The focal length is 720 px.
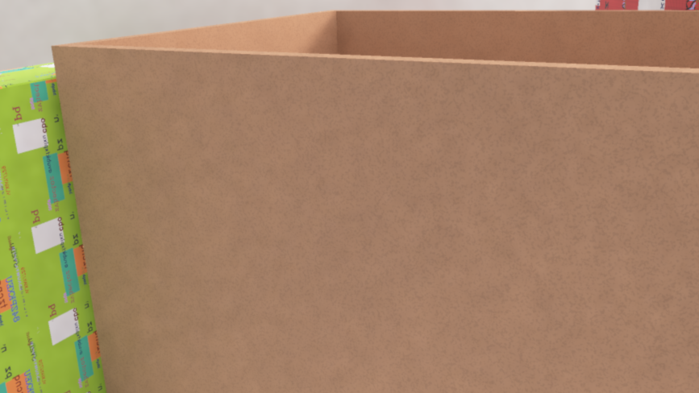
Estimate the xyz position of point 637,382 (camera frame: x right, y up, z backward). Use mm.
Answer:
(99, -64, -249)

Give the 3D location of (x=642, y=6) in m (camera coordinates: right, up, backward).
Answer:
(0.211, 0.137, -0.522)

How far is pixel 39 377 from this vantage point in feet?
1.28

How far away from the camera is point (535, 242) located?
0.25 m

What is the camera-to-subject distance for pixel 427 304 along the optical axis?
0.940ft

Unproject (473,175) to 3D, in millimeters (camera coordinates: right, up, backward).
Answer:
(45, 7, -260)

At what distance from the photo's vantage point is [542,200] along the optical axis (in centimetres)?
24.9

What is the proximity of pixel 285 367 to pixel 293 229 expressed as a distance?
7.2 centimetres

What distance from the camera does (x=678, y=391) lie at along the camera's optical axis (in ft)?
0.79

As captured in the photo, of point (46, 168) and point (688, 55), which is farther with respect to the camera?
point (688, 55)

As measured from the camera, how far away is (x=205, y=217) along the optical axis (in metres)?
0.34

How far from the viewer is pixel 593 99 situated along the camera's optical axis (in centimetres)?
23.0

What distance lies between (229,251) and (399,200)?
0.325 ft

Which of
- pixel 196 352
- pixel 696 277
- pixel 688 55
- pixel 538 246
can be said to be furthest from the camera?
pixel 688 55

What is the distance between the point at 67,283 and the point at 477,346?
0.781ft

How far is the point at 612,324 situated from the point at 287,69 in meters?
0.16

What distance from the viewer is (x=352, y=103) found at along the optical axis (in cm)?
27.9

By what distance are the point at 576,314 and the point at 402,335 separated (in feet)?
0.24

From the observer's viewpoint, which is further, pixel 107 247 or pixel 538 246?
pixel 107 247

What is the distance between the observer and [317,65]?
283 mm

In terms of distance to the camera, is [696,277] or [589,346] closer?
[696,277]

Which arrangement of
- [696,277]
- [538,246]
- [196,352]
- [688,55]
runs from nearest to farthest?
[696,277] < [538,246] < [196,352] < [688,55]
